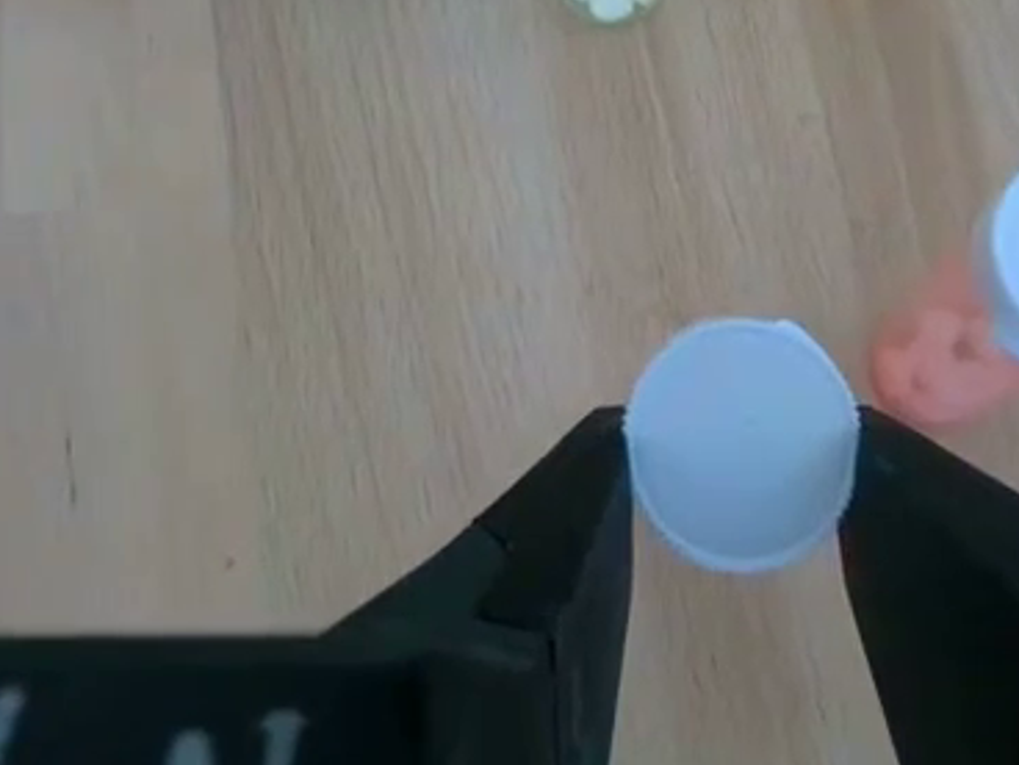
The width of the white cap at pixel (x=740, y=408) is 2.5 cm.
